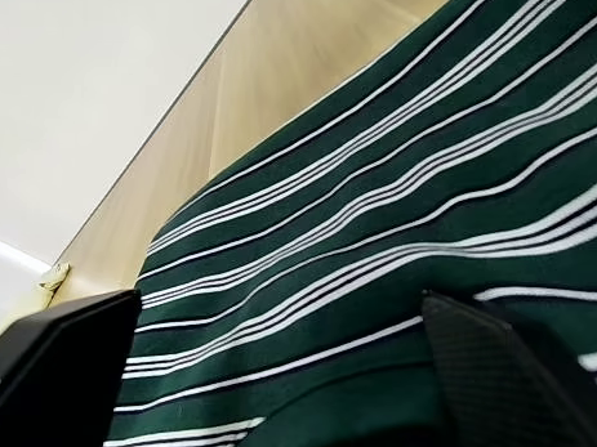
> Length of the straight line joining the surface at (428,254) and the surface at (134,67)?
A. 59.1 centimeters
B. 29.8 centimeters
A
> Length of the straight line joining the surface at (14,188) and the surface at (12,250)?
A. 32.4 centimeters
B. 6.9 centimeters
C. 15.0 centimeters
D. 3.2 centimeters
C
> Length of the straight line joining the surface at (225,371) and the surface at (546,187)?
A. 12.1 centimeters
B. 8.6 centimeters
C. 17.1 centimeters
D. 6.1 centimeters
A
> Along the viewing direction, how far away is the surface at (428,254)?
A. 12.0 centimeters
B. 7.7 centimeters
A
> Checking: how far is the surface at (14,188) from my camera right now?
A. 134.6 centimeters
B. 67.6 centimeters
B
